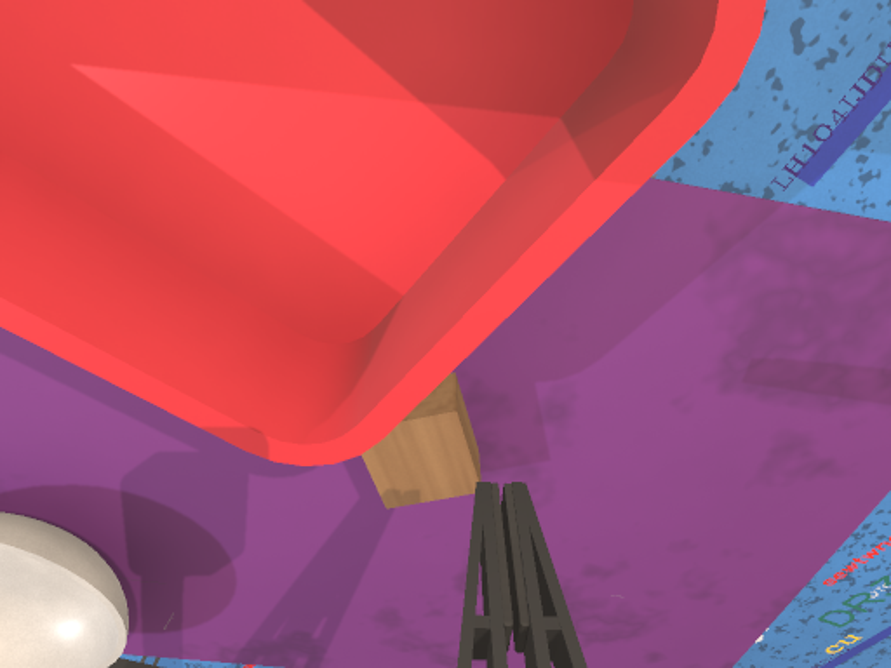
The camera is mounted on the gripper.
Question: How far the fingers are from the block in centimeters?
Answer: 5.5 cm

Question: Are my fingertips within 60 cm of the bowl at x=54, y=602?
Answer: Yes

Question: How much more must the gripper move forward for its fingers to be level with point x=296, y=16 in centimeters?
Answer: 5.9 cm

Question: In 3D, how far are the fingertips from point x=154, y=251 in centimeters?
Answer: 11.0 cm

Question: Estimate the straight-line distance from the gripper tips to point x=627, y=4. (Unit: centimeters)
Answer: 11.0 cm

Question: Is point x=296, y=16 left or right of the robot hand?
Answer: Left

